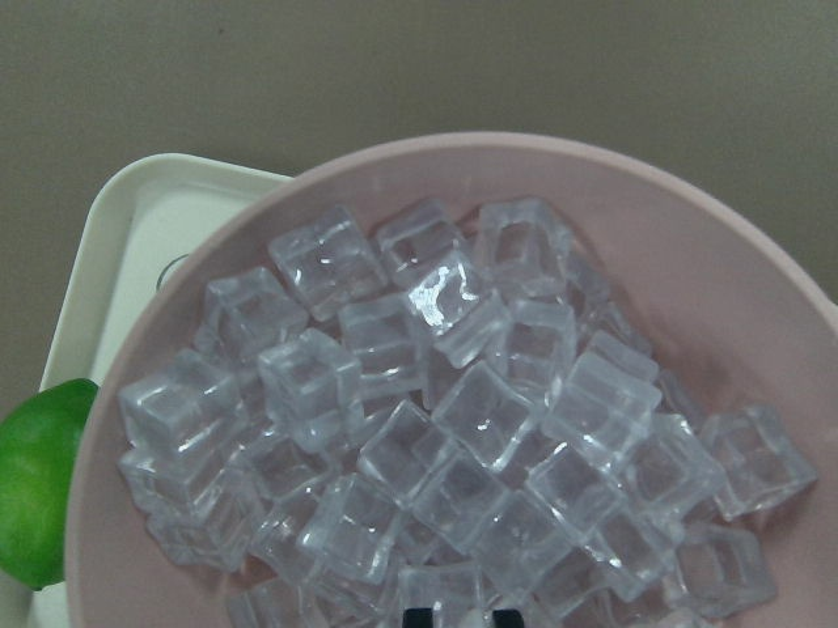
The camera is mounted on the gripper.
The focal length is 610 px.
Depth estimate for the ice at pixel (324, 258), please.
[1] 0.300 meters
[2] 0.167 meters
2
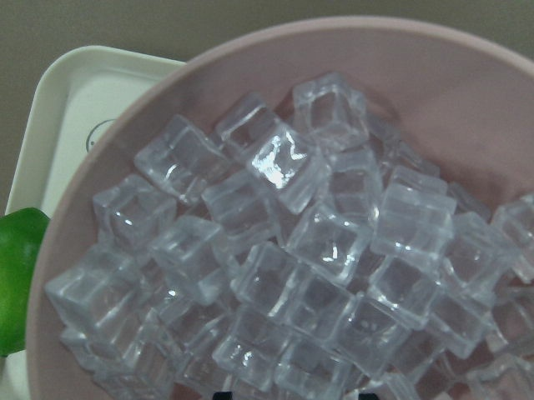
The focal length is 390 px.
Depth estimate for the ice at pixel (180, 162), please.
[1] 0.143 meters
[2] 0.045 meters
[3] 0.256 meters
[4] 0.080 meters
1
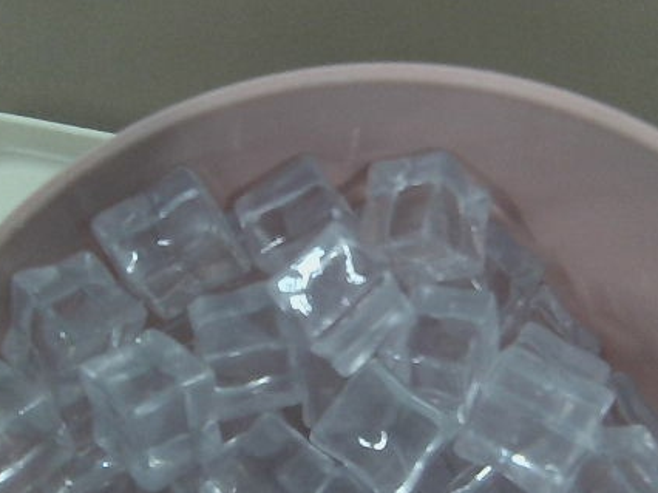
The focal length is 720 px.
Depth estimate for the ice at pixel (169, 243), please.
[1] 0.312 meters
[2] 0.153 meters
2
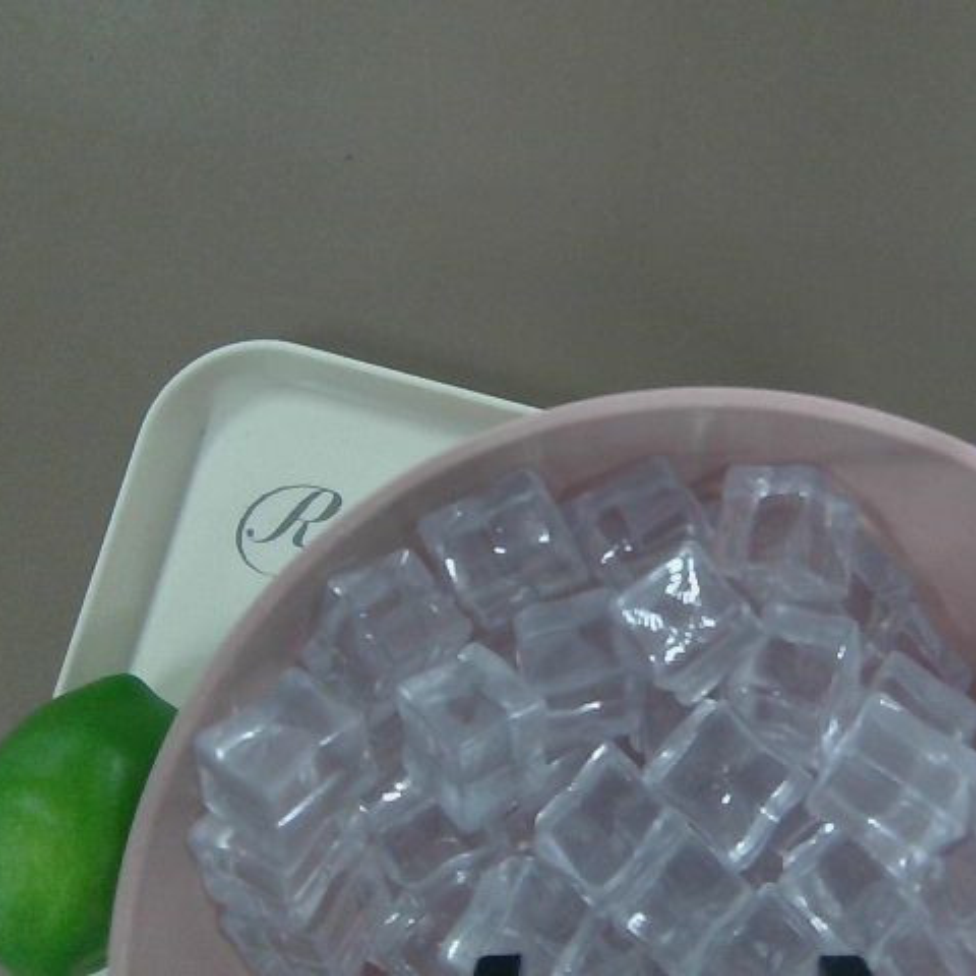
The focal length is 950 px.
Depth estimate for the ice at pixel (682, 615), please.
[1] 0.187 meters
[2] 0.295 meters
1
